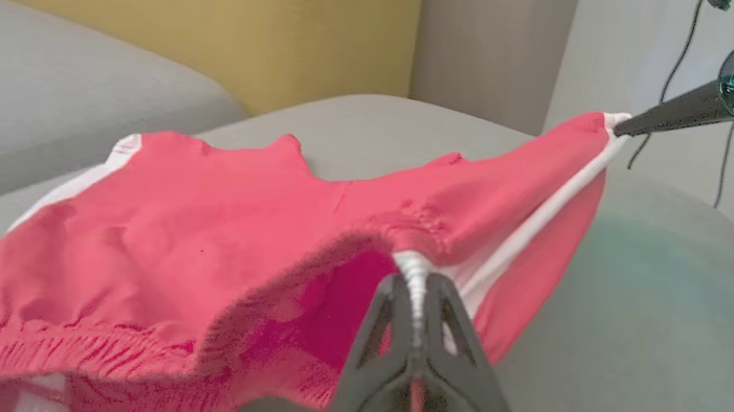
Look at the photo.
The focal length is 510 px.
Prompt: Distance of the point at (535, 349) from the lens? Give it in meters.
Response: 0.262

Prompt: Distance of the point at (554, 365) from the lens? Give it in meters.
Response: 0.255

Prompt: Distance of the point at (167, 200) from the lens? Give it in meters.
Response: 0.337

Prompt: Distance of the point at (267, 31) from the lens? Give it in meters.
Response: 0.726

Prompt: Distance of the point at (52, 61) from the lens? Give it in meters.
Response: 0.641

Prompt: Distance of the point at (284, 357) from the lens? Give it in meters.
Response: 0.182

